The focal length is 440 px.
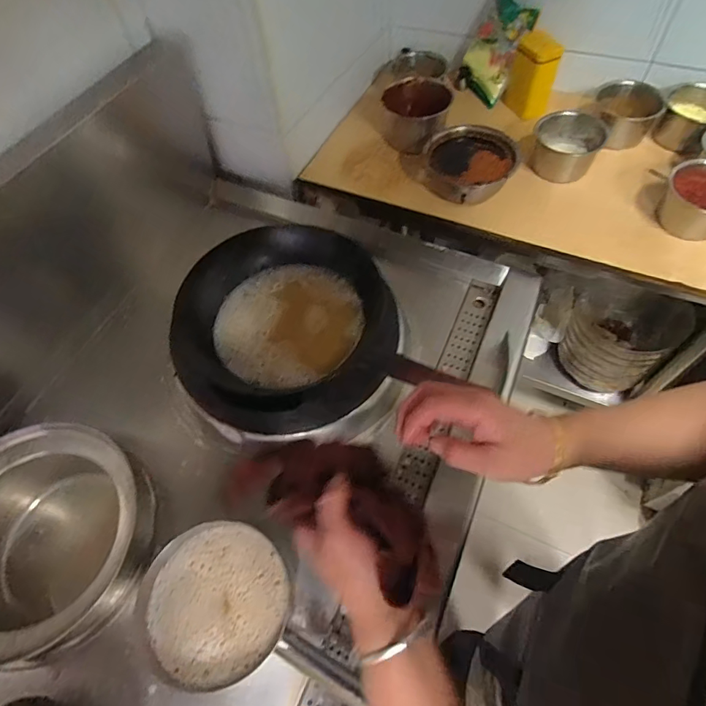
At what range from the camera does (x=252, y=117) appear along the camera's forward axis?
3.108 feet

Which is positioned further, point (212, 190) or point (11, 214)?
point (212, 190)

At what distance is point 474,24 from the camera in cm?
104.2

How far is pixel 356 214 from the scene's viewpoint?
1.06 metres

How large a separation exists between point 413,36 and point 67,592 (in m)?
1.45

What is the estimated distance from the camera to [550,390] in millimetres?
1412

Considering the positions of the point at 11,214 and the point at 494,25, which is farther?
the point at 494,25

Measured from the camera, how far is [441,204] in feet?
3.01

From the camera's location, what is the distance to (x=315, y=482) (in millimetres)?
364

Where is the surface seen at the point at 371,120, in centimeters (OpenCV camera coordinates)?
(4.6, -58.6, 111.1)

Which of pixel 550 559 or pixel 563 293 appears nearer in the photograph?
pixel 550 559

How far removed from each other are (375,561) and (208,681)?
14.36 inches

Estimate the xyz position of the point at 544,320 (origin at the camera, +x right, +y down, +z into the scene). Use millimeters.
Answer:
(599, -103, 1381)

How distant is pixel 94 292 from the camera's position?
3.305ft

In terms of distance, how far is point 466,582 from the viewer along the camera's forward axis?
48.24 inches

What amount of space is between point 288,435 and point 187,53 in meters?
0.73

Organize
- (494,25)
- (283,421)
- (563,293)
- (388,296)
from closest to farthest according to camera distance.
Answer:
(283,421), (388,296), (494,25), (563,293)

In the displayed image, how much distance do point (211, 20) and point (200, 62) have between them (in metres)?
0.07

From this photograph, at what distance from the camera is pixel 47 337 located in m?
0.94

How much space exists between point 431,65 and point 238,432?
104.1 cm

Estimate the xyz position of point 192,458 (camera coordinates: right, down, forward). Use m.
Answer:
(-0.266, 0.175, 0.732)

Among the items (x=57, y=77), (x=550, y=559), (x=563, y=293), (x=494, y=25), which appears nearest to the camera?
(x=57, y=77)

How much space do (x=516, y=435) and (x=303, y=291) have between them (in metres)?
0.56
